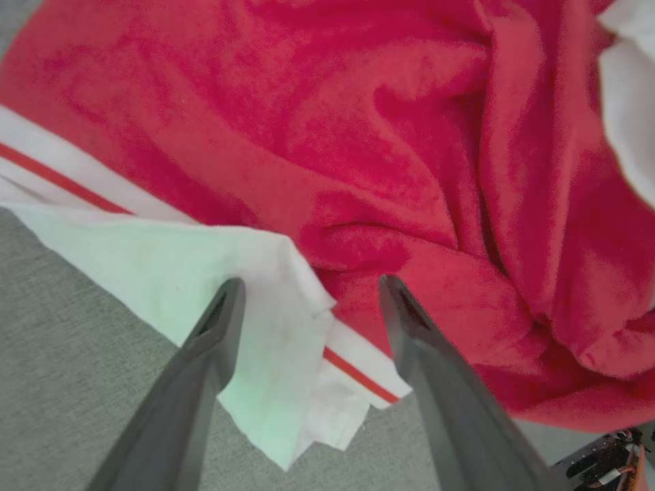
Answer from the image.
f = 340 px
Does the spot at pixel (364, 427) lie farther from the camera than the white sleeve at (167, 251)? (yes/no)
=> Yes
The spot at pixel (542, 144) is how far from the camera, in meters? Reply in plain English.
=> The camera sees the spot at pixel (542, 144) at a depth of 0.123 meters.
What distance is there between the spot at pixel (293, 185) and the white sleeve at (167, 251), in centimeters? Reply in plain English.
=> Measured in 3D, the distance from the spot at pixel (293, 185) to the white sleeve at (167, 251) is 4.8 centimeters.
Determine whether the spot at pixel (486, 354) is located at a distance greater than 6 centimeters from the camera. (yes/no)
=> Yes
